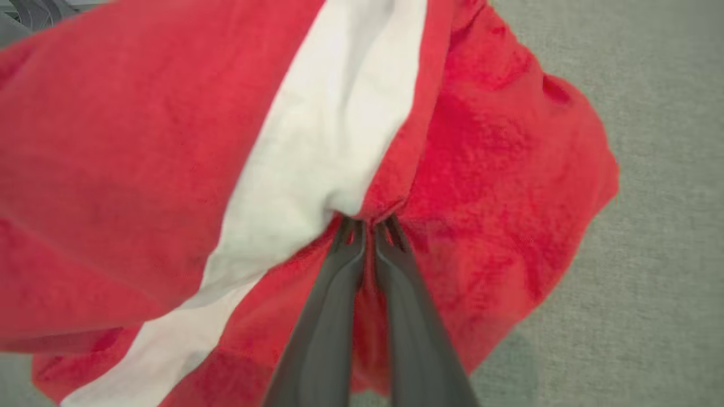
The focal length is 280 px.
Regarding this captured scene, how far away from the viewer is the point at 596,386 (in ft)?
0.357

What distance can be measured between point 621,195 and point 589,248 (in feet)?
0.103

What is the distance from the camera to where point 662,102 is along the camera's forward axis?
0.137 metres

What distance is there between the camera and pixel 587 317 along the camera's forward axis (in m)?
0.115

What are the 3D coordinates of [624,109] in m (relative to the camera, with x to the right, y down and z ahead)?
(0.136, -0.044, 0.137)

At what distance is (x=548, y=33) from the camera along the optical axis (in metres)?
0.152

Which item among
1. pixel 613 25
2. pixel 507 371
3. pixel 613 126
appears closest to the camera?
pixel 507 371

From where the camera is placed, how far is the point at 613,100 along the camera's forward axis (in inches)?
5.44

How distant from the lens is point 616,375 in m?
0.109

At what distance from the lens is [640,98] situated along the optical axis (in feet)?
0.453

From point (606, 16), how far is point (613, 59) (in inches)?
1.39

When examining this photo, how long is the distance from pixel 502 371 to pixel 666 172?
0.409 feet

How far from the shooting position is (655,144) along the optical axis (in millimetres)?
131

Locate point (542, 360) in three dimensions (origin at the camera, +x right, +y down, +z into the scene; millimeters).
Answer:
(77, 71, 113)

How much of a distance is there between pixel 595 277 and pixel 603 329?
22 millimetres

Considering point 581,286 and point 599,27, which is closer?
point 581,286

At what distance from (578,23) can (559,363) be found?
0.599ft

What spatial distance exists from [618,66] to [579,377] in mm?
159

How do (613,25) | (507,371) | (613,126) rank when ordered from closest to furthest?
(507,371)
(613,126)
(613,25)

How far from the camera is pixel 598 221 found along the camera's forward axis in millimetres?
124

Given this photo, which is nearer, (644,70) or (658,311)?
(658,311)

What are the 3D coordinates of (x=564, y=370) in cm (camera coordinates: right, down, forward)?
(8.6, 7.5, 11.1)
